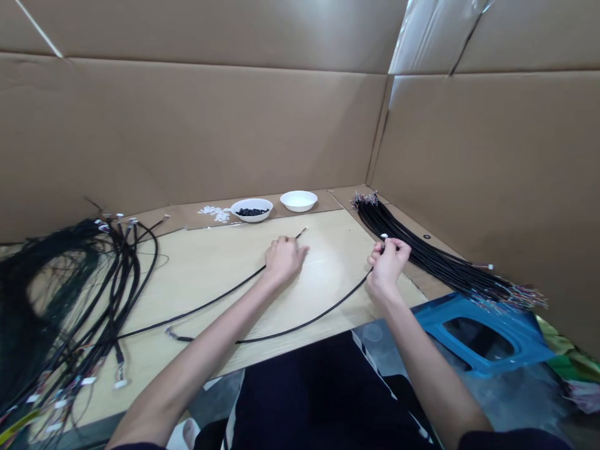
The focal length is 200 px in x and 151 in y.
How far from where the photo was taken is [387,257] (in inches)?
13.11

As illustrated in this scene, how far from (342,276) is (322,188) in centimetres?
51.0

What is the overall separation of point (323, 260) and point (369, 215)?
0.24 metres

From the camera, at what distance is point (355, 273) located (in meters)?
0.46

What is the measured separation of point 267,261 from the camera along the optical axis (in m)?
0.42

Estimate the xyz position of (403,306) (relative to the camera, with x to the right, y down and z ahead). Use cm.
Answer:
(15.6, 16.4, 29.3)

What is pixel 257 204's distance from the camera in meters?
0.65

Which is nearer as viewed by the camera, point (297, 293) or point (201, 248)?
point (297, 293)

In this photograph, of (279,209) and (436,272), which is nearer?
(436,272)

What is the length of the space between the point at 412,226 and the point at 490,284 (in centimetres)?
25.6

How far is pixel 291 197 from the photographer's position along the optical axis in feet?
2.07

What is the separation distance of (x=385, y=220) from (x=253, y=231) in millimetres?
392

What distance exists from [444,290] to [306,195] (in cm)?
48.3

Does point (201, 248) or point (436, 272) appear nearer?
point (436, 272)

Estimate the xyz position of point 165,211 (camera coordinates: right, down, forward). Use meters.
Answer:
(-0.418, -0.058, 0.684)

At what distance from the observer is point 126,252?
53.1 centimetres

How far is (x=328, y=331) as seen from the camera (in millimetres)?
347

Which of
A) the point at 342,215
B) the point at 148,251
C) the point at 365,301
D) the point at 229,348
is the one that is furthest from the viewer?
the point at 342,215

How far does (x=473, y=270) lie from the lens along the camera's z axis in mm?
394

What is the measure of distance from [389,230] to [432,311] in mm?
682

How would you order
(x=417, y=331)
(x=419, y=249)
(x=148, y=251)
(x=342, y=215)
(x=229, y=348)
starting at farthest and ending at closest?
(x=342, y=215), (x=148, y=251), (x=419, y=249), (x=229, y=348), (x=417, y=331)

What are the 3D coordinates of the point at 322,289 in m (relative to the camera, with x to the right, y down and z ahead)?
(0.050, 0.180, 0.427)

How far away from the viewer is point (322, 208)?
2.207 feet
